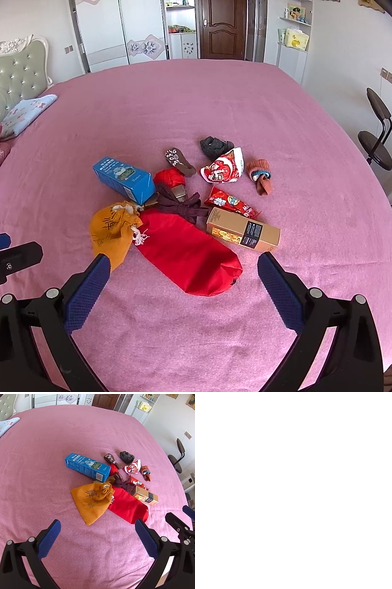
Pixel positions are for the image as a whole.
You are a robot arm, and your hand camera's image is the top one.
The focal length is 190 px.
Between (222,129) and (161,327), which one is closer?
(161,327)

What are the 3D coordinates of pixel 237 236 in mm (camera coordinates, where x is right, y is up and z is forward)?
(68, -66, 295)

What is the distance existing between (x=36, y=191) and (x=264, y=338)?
0.673 meters

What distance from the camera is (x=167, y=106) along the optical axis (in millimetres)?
622

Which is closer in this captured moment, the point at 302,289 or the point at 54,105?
the point at 302,289

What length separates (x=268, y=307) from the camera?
0.243 m

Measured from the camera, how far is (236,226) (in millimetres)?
296

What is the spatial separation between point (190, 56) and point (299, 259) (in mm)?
2780

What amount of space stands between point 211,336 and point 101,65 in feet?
9.463

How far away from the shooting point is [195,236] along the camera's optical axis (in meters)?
0.309

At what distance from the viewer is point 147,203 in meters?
0.344

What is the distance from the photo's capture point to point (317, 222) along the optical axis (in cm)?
33.1

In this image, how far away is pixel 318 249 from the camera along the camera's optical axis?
0.969ft

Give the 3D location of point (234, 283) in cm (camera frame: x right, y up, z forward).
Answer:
(6.1, -13.0, 25.3)

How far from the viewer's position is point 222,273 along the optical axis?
242 millimetres

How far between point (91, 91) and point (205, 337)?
123.3 centimetres

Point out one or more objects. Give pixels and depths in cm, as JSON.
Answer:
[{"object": "red-and-white wrapper", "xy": [223, 168], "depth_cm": 37.7}, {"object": "orange drawstring bag", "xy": [112, 234], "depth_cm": 27.6}, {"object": "black sock", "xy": [214, 146], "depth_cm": 41.6}, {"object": "dark brown sock", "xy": [180, 161], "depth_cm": 41.5}, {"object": "orange sock", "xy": [261, 176], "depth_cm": 36.3}, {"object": "red pouch", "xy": [190, 255], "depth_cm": 28.8}]

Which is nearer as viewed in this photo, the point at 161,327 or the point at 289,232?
the point at 161,327
